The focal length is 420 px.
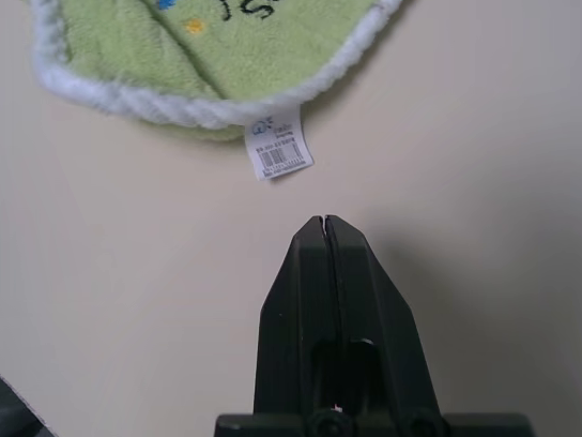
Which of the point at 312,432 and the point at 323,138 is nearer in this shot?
the point at 312,432

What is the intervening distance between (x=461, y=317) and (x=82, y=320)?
0.163 meters

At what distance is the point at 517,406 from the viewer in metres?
0.165

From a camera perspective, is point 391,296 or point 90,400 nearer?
point 391,296

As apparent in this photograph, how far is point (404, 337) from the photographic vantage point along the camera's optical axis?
8.2 cm

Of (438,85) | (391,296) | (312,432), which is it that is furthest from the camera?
(438,85)

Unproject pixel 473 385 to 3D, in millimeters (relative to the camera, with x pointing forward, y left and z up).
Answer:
(165, -71, -65)

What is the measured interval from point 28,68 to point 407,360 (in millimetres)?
219

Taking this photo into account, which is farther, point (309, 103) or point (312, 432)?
point (309, 103)

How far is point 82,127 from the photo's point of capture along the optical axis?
196 mm

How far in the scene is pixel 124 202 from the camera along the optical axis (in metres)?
0.190

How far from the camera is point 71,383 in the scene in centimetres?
18.9

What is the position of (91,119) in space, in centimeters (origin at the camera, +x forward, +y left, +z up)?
(19.6, 9.4, 4.7)

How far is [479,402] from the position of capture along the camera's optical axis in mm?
166

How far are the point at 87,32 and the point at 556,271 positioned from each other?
21.5cm

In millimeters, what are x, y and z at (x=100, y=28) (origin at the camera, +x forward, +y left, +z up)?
(175, 81, 81)

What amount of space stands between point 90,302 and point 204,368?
0.061 metres

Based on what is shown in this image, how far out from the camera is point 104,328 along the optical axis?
188mm

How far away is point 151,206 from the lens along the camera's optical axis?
188 mm

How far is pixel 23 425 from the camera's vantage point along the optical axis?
0.212m

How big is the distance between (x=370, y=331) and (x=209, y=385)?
0.390ft

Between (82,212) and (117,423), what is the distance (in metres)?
0.095

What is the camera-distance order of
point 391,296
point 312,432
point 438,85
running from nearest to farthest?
point 312,432 → point 391,296 → point 438,85
